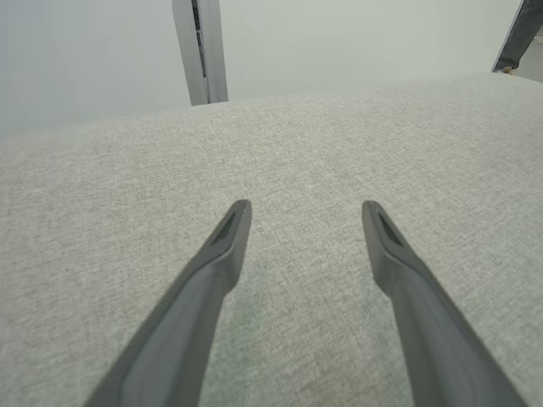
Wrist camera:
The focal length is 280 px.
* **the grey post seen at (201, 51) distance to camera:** 52 cm
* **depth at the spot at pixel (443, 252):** 13 cm
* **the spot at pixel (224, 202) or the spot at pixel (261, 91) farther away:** the spot at pixel (261, 91)
